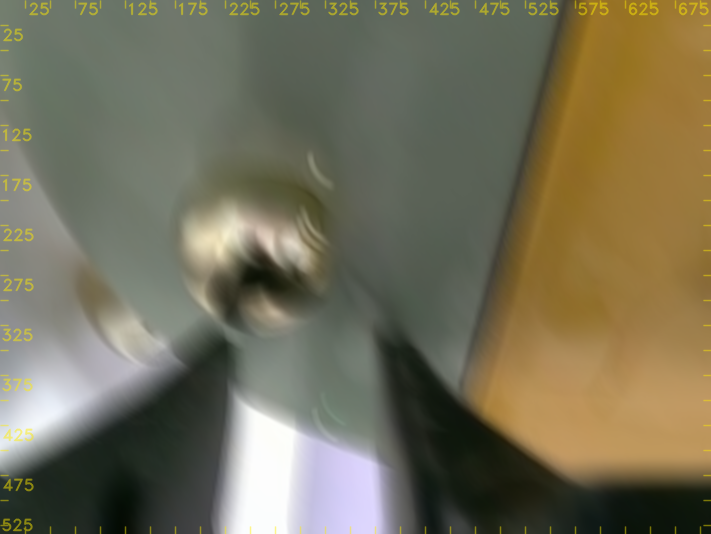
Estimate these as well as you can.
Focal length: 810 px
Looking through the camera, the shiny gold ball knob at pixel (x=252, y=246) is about 115 millimetres away.
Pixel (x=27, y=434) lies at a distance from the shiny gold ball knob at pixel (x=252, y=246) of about 95 millimetres.
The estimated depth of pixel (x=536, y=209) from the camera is 114 millimetres.
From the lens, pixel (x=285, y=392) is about 159 millimetres away.
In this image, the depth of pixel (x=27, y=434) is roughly 178 millimetres.
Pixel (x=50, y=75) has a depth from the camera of 116 millimetres.
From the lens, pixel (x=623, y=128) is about 102 millimetres away.
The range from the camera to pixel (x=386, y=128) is 111 millimetres.
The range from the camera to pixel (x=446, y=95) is 105 millimetres.
